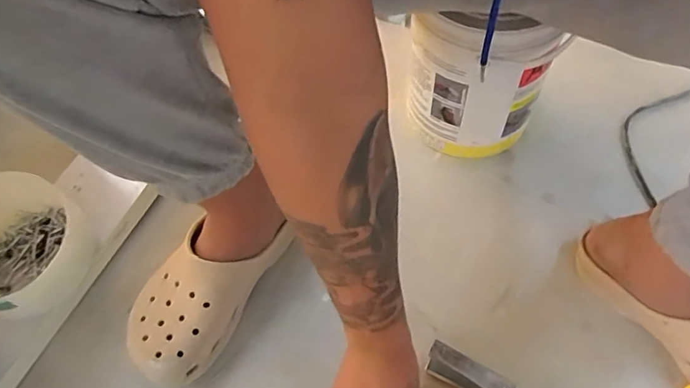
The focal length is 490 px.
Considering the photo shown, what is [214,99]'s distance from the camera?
351 mm

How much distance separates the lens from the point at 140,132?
0.326 m

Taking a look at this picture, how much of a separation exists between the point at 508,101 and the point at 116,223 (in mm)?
481

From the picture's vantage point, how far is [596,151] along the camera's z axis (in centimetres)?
64.3

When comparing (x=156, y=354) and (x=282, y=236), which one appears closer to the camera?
(x=156, y=354)

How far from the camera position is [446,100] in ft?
1.841

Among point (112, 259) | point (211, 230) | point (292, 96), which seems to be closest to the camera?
point (292, 96)

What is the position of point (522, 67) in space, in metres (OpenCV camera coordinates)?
(0.183, -0.129, 0.511)

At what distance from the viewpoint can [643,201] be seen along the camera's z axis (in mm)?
590

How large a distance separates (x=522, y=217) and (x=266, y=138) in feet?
1.426

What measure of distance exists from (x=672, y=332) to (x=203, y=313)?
46.9 centimetres

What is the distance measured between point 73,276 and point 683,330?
643 millimetres

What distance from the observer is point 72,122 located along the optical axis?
295 millimetres

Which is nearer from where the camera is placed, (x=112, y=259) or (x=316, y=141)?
(x=316, y=141)

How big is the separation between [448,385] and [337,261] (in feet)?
0.828

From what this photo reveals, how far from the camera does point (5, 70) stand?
0.803 feet

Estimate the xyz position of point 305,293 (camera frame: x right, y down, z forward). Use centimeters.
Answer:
(-4.5, 11.4, 56.0)

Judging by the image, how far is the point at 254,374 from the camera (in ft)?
1.724

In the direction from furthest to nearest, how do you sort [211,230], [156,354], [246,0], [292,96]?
[211,230] → [156,354] → [292,96] → [246,0]

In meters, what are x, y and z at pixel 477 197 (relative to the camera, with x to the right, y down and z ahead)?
(0.168, 0.005, 0.622)

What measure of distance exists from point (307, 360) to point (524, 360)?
0.228 metres

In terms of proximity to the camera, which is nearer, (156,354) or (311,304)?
(156,354)

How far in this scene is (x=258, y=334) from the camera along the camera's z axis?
54.5cm
